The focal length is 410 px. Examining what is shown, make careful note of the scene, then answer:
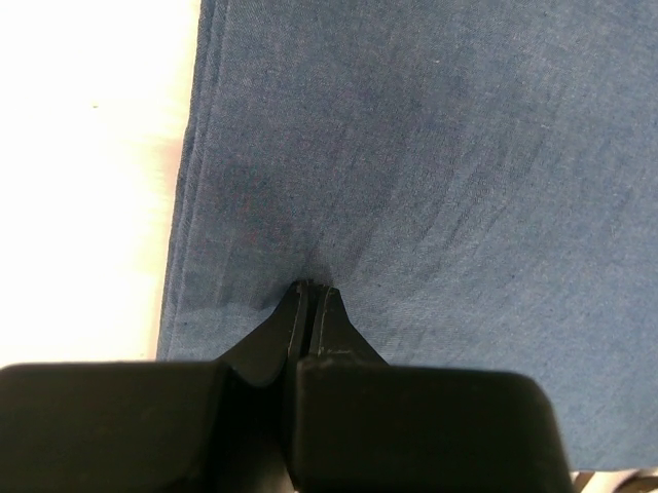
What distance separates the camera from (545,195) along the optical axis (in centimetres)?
15.2

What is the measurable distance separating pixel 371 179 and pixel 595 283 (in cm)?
12.8

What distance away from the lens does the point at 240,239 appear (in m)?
0.13

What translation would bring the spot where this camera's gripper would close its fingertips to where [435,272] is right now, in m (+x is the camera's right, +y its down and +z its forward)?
(0.047, -0.008, 0.007)

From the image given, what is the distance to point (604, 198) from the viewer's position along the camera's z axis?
16.0 cm

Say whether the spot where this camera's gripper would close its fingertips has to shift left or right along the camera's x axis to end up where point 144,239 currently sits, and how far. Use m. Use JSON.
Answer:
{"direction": "left", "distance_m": 0.051}

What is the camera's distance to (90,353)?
144mm

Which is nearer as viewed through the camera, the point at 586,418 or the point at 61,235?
the point at 61,235

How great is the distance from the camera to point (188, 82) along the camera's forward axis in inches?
4.03

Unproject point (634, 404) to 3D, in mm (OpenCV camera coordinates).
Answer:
(191, 96, 250)

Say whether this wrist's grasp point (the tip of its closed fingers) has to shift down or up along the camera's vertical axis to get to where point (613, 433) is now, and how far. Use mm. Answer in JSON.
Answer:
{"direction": "down", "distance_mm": 103}

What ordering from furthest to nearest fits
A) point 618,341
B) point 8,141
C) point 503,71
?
point 618,341 > point 503,71 > point 8,141

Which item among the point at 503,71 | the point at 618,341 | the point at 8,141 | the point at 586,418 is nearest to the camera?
the point at 8,141

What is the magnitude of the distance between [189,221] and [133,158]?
0.02 metres

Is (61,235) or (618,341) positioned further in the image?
(618,341)

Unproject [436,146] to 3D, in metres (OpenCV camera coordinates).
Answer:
(0.035, -0.033, 0.130)

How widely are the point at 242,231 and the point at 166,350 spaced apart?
5.6 cm

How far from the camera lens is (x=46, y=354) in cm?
14.1

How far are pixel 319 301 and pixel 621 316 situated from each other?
0.17 metres

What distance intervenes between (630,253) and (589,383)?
0.286 feet

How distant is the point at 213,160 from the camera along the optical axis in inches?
4.52

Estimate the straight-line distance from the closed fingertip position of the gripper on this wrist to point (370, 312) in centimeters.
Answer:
2.6

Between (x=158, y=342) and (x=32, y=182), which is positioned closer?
(x=32, y=182)

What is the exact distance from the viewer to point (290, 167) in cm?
12.2

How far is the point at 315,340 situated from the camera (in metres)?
0.09

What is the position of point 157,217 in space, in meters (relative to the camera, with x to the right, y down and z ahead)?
(-0.051, -0.010, 0.121)

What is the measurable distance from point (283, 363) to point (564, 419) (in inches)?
9.07
